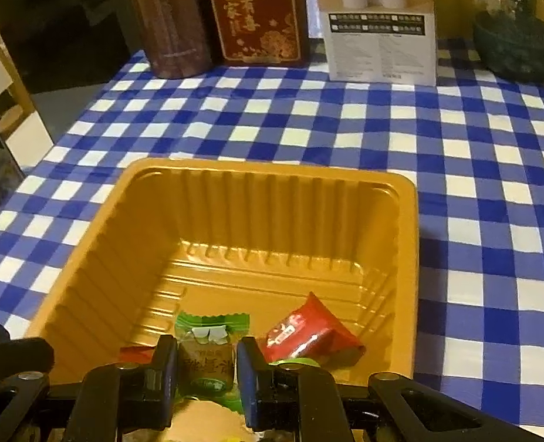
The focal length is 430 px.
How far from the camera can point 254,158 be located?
0.422m

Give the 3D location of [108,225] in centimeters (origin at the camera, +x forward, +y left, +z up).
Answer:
(28.7, 11.1, -0.2)

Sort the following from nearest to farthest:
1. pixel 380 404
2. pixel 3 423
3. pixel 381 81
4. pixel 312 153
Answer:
pixel 3 423 < pixel 380 404 < pixel 312 153 < pixel 381 81

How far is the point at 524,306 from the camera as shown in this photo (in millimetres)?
269

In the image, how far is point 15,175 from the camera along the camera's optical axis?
85.6cm

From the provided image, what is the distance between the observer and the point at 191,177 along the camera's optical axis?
1.045 feet

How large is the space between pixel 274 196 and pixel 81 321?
0.513ft

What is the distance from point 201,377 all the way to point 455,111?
417 mm

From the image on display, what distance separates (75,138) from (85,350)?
0.328 metres

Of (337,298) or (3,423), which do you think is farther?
(337,298)

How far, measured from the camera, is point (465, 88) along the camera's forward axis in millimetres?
466

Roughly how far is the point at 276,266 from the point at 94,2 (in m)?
0.648

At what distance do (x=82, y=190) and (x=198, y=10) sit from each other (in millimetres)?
284

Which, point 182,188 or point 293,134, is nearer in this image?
point 182,188

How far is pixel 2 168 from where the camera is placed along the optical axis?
2.676 ft

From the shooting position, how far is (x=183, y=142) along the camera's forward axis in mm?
456

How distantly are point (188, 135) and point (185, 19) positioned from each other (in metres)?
0.181

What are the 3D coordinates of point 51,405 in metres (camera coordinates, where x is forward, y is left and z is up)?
(0.074, 0.043, -0.037)

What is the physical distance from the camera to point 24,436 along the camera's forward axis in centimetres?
6.1

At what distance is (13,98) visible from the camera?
129.3cm

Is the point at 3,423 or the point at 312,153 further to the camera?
the point at 312,153

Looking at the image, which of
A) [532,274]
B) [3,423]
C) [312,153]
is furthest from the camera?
[312,153]

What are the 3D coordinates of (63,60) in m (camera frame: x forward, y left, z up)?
(0.788, 0.417, 0.339)
